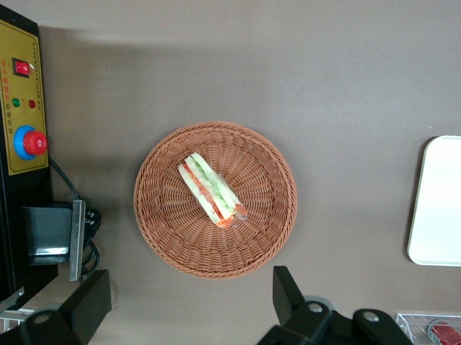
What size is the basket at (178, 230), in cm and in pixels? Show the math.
Real size ≈ 29.4 cm
Edges: (134, 200), (297, 200)
Apparent size = 297 − 134 = 163 px
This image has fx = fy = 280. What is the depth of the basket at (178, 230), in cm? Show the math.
Depth = focal length × real size / apparent size = 280 × 29.4 / 163 = 50.5 cm
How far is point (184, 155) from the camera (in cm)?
53.1
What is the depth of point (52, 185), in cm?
55.5
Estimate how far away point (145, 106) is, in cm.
53.0
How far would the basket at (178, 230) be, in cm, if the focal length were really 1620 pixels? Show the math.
Depth = focal length × real size / apparent size = 1620 × 29.4 / 163 = 292.2 cm
